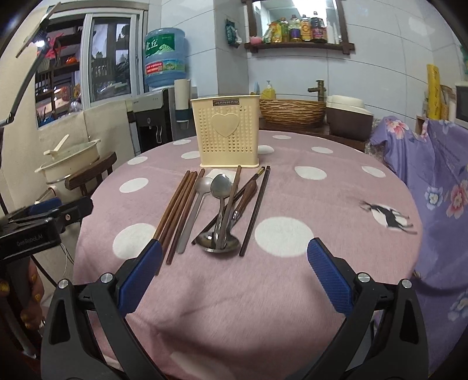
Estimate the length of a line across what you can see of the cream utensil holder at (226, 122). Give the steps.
Real span ≈ 12.9 cm
Edge pixels: (196, 131), (258, 131)
Span in pixels = 258 − 196 = 62 px
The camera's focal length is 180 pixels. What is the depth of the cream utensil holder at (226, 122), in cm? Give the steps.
Depth = focal length × real span / span in pixels = 180 × 12.9 / 62 = 37.5 cm
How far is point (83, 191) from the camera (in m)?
0.438
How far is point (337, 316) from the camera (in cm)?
10.3
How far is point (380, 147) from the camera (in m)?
0.559
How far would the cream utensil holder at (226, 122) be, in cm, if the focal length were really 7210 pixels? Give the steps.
Depth = focal length × real span / span in pixels = 7210 × 12.9 / 62 = 1500.1 cm
